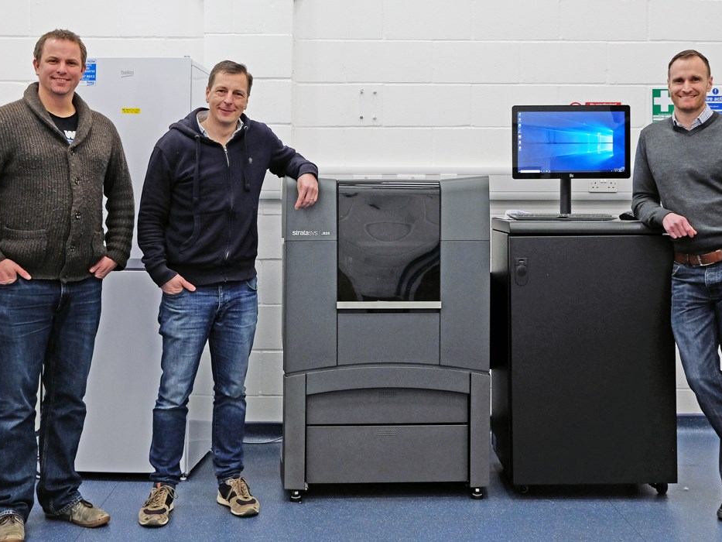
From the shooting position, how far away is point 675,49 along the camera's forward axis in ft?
10.8

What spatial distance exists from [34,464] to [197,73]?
55.5 inches

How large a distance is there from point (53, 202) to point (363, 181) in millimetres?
936

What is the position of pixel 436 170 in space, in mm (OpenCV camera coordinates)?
(327, -437, 3280)

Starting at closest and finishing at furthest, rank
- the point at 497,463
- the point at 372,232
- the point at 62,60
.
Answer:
the point at 62,60, the point at 372,232, the point at 497,463

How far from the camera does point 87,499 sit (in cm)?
247

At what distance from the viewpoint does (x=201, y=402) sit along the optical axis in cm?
282

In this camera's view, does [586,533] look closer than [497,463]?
Yes

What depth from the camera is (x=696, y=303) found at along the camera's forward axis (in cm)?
230

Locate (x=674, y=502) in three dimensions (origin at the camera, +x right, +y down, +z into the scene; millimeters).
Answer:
(1020, 751, 2444)

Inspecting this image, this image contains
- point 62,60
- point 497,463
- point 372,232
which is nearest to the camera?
point 62,60

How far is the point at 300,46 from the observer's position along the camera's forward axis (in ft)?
10.8

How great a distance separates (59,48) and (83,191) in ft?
1.28

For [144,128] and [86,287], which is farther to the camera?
[144,128]

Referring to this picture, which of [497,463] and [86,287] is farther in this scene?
[497,463]

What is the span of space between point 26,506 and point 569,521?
1.60 metres

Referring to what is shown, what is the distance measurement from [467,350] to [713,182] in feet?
2.97

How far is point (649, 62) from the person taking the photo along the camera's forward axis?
3.29 m

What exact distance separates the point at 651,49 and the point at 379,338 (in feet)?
6.23

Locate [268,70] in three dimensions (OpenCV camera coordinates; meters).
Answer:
(-0.38, -0.84, 3.15)

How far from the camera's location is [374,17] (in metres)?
3.28

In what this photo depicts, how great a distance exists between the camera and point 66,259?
6.81ft

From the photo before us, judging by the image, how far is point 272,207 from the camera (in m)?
3.20
